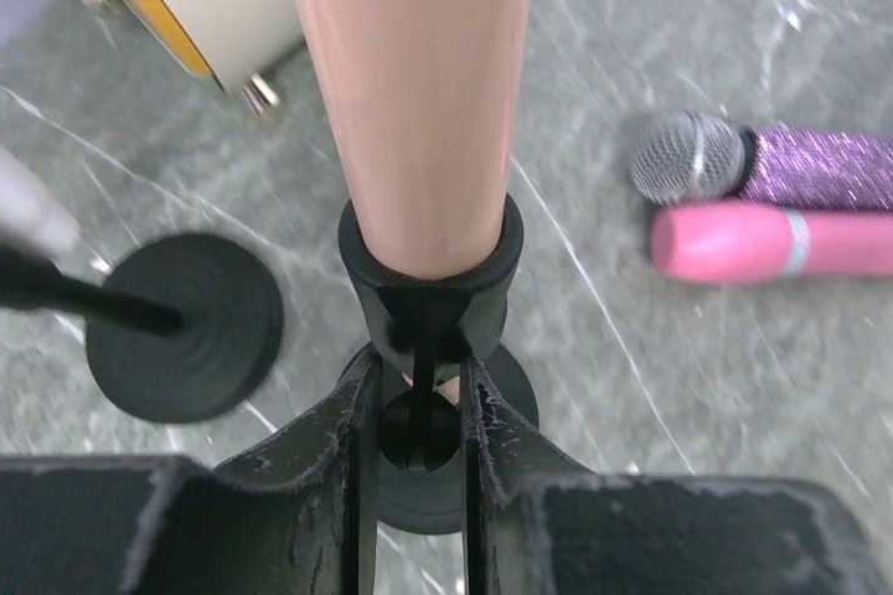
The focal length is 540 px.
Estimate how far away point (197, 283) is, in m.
0.302
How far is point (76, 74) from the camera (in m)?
0.349
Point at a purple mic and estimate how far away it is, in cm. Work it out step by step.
Location: (703, 160)
Edge pixels: (801, 209), (804, 132)
Apparent span = sqrt((804 - 801)^2 + (209 - 132)^2) = 77 px
Actual span ≈ 4.0 cm
Depth = focal length * actual span / apparent span = 540 * 4.0 / 77 = 28.1 cm
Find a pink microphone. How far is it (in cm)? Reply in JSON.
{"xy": [733, 241], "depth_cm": 27.0}
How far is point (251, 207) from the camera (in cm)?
32.8
